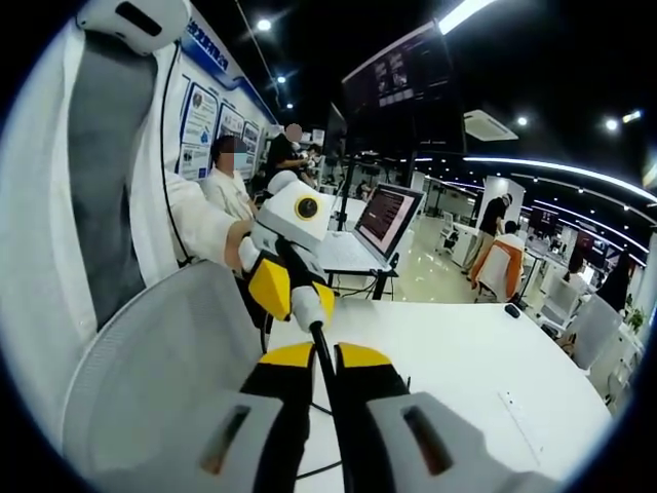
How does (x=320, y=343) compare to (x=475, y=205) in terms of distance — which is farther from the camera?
(x=475, y=205)

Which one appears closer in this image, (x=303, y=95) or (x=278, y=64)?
(x=278, y=64)

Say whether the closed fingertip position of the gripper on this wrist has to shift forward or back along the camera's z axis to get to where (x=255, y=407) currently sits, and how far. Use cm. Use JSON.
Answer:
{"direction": "back", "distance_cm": 7.6}

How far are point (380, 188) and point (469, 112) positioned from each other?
2.639 m

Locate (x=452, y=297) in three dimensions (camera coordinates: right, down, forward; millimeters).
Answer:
(1571, 640, 2361)

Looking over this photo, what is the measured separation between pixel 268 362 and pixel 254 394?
0.026 meters

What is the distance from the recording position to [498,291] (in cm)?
186.3

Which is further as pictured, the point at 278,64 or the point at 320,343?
the point at 278,64

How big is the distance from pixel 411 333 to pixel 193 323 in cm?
55.8

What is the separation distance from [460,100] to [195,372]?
2.320ft

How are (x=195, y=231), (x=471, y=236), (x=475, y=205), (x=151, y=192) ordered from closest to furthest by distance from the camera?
(x=151, y=192) < (x=195, y=231) < (x=471, y=236) < (x=475, y=205)

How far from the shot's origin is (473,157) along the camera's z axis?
156.46 inches

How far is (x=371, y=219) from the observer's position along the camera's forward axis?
80.2 cm

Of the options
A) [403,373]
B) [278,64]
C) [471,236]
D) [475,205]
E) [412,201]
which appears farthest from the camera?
[475,205]

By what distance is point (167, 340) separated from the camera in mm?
203

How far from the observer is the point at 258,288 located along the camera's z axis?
6.50 inches

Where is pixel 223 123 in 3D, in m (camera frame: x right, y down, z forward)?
(-1.267, -1.489, 2.090)

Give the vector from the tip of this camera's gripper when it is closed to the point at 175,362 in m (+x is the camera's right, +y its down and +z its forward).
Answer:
(-0.206, 0.091, 0.077)

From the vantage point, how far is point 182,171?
1.590 metres

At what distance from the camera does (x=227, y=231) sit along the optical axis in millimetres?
286

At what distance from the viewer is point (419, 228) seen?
4.849 m

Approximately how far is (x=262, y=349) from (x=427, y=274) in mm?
2990

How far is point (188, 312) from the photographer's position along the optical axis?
0.840ft

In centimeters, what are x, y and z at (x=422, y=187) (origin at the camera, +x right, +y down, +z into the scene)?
(231.9, -145.6, 482.1)

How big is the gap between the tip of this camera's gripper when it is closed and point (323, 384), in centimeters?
32.6

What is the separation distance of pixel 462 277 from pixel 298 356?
3.698 metres

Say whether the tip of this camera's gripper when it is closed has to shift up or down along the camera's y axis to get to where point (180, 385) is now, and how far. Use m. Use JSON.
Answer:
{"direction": "down", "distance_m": 0.125}
